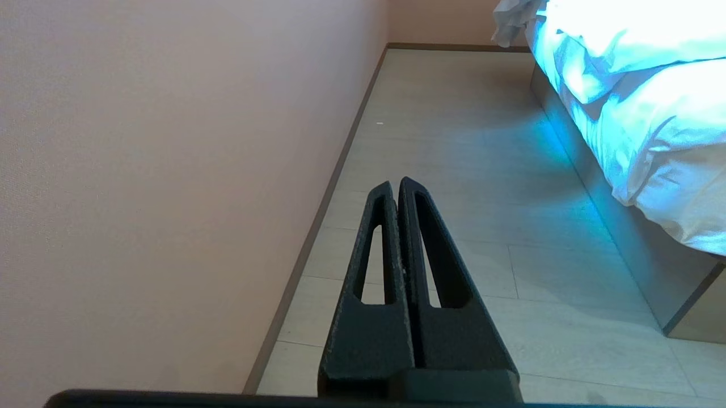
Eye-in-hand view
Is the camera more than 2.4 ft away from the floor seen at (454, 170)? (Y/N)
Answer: Y
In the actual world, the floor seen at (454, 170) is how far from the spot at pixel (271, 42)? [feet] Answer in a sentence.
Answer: Between the floor seen at (454, 170) and the spot at pixel (271, 42), the distance is 2.8 ft.
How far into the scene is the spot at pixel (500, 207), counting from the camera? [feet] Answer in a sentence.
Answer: The distance between the lens and the spot at pixel (500, 207) is 4.0 ft.
